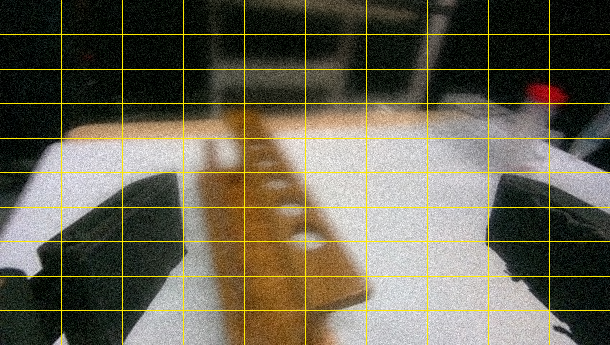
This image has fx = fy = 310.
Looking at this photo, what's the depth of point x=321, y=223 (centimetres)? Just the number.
19.8
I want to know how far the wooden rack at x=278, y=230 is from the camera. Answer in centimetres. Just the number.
18.8
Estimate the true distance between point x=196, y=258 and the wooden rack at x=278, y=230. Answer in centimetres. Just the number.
11.9
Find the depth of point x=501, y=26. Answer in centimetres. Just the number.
131.6
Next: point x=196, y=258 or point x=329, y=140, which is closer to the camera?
point x=196, y=258
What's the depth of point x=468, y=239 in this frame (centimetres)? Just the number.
33.5
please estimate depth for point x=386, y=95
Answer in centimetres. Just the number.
268.5
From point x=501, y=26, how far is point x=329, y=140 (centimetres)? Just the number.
127.9
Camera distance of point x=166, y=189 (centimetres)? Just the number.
8.0
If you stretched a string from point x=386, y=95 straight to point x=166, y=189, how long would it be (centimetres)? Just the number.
278.8
